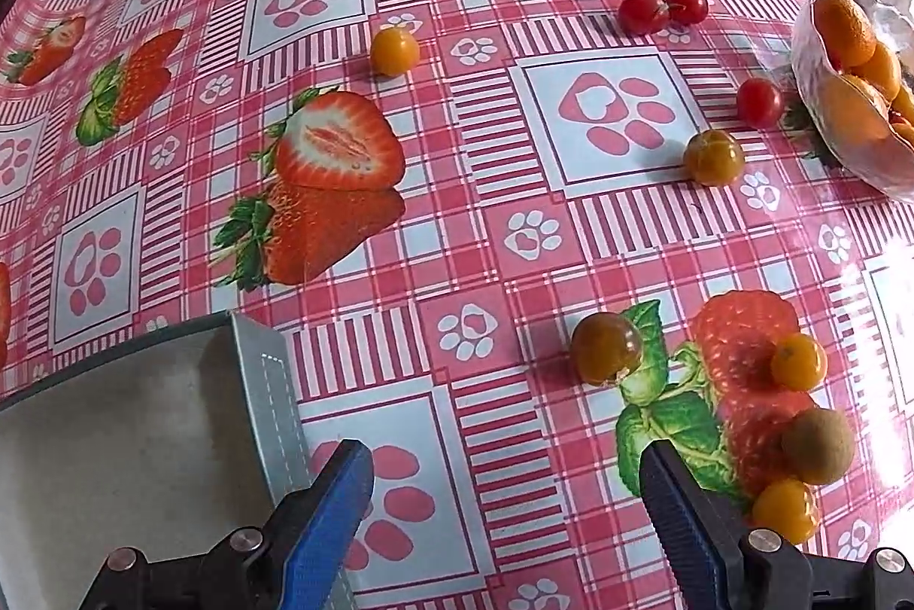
For the dark tomato, the width is 22 millimetres.
The dark tomato appears at a camera distance of 134 millimetres.
